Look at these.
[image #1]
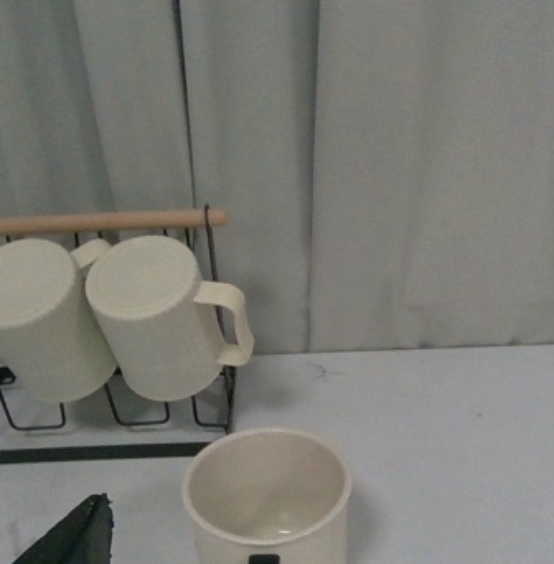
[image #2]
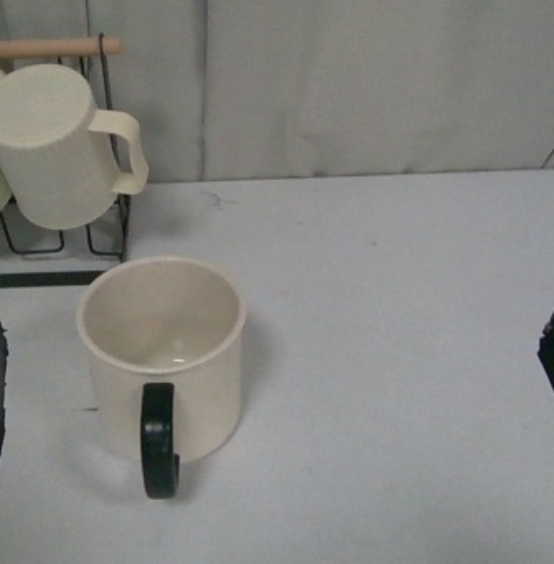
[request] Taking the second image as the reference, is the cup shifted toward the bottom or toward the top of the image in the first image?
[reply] Toward the bottom.
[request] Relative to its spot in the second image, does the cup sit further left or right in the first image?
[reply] Right.
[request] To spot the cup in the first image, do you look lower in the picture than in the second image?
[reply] Yes.
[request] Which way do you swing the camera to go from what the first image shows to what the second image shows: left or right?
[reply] Right.
